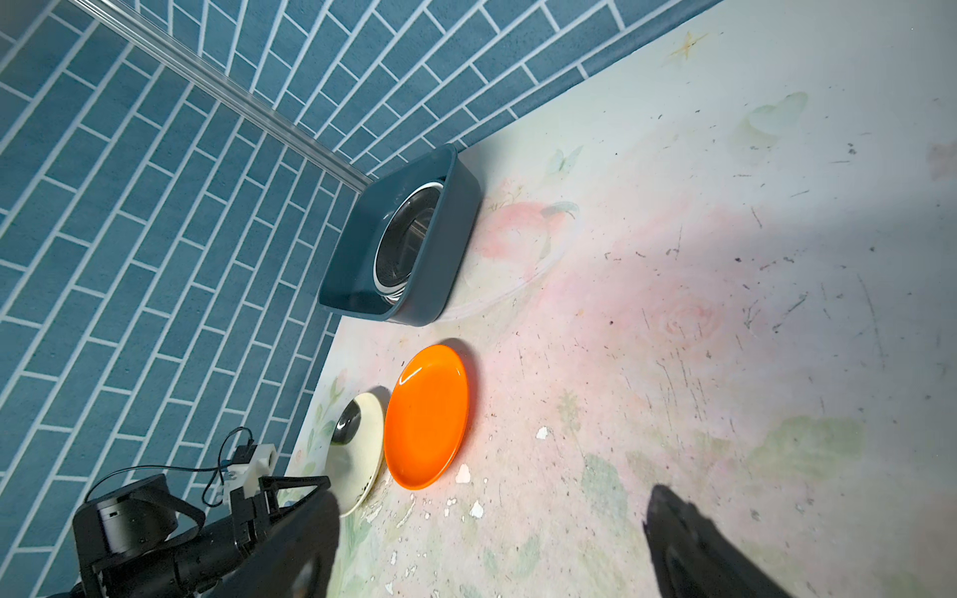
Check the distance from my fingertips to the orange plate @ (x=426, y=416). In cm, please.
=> 33 centimeters.
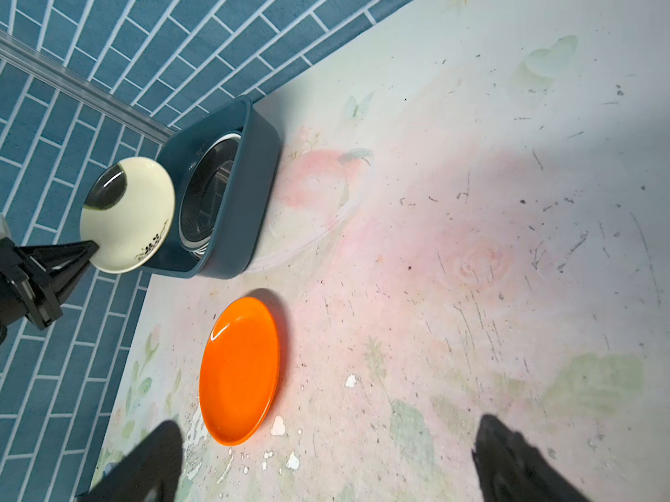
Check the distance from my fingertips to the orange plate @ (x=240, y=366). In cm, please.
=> 32 centimeters.
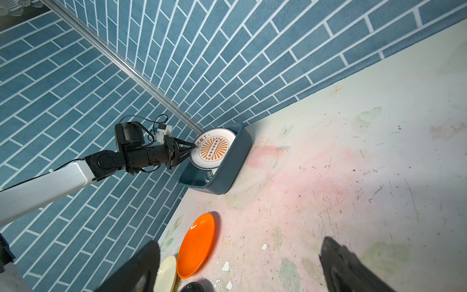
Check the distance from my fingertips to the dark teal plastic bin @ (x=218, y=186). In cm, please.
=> 38 centimeters.
